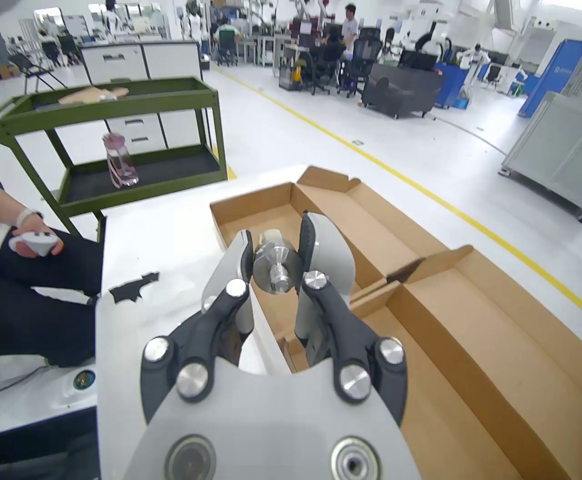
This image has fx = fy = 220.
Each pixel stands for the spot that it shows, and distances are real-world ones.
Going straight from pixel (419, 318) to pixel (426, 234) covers 0.25 m.
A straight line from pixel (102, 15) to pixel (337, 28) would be 4.43 m long.
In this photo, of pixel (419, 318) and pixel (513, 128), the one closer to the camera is pixel (419, 318).
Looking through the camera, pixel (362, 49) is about 3.47 m away.
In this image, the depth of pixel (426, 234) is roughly 0.50 m.
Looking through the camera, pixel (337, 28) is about 3.36 m away.
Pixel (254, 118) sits 2.75 m from the camera.
